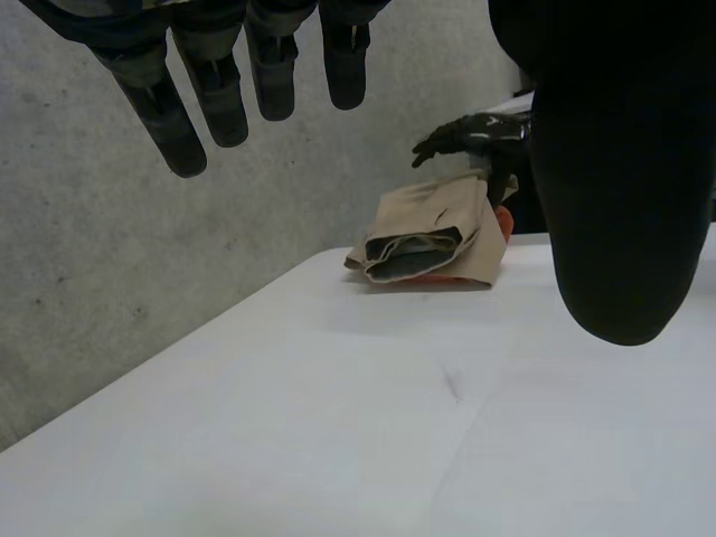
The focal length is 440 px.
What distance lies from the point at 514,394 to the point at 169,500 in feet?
1.03

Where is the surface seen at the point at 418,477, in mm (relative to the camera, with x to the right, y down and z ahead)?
(45, 154, 328)

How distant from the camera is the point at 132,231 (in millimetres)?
680

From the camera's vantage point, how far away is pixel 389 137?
4.112 ft

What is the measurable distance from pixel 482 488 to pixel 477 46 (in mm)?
1847

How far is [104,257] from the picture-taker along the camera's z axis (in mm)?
647

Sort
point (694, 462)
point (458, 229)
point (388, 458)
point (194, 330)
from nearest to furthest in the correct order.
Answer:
point (694, 462) → point (388, 458) → point (458, 229) → point (194, 330)

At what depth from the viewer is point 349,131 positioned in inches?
43.68

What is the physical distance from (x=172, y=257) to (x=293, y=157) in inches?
14.19

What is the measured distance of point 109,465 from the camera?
1.469 ft

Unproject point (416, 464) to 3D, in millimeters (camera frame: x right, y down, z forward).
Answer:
(45, 150, 340)

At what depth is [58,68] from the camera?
1.974 feet

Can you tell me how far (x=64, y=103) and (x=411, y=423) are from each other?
62.7 centimetres

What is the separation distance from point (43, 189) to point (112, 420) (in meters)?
0.32

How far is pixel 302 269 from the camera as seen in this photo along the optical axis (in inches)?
36.38

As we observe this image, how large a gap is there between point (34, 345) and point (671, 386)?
2.352 feet

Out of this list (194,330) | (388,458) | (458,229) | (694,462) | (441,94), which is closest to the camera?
(694,462)

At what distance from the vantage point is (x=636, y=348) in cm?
39.6

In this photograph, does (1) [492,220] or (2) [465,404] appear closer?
(2) [465,404]

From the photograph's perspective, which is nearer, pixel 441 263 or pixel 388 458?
pixel 388 458

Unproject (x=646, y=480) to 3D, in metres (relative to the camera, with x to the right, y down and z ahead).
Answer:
(0.182, 0.133, 0.277)

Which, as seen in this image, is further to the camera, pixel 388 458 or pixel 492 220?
pixel 492 220

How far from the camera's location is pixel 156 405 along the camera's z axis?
1.783ft
